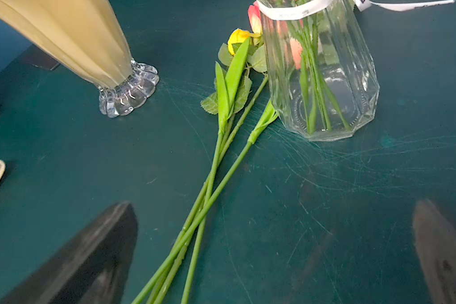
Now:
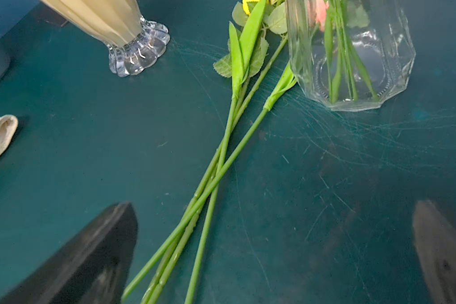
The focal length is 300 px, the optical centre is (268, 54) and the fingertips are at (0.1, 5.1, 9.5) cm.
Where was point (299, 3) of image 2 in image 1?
[276, 46]
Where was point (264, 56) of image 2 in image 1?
[248, 93]
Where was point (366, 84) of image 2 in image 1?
[339, 116]
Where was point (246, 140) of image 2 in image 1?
[231, 172]
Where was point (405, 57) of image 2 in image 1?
[371, 91]
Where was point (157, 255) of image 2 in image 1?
[146, 288]
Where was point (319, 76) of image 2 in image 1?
[298, 110]
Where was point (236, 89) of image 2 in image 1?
[222, 125]
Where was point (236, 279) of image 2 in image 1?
out of view
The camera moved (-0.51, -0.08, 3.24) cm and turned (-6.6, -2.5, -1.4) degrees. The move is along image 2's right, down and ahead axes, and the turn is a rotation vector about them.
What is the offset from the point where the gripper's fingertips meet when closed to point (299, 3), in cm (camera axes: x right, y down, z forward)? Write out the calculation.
Match in image 1: (276, 46)
Lens distortion: small
Without the rotation = (276, 46) rotated by (6.6, 2.5, 1.4) degrees = (290, 11)
Shift in x = 290 - 299 = -9 px, too small to triangulate
Depth by eye ≈ 22.2 cm
Right of the camera ≈ 2.3 cm
Down from the camera ≈ -3.5 cm
Offset = (right, down, depth) - fingertips = (2.3, -3.5, 22.2) - (0.1, 5.1, 9.5) = (2.2, -8.6, 12.7) cm
Would the fingertips close on that exact spot? no
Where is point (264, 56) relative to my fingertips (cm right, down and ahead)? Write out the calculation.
Match in image 1: (248, 93)
Lens distortion: small
Without the rotation = (248, 93) rotated by (6.6, 2.5, 1.4) degrees = (261, 58)
Shift in x = 261 - 264 = -3 px, too small to triangulate
Depth by eye ≈ 34.1 cm
Right of the camera = (x - centre x) × depth / focal length = (264 - 268) × 34.1 / 300 = -0.5 cm
Down from the camera = (y - centre y) × depth / focal length = (56 - 54) × 34.1 / 300 = 0.2 cm
Offset = (right, down, depth) - fingertips = (-0.5, 0.2, 34.1) - (0.1, 5.1, 9.5) = (-0.6, -4.9, 24.6) cm
Would the fingertips close on that exact spot? no
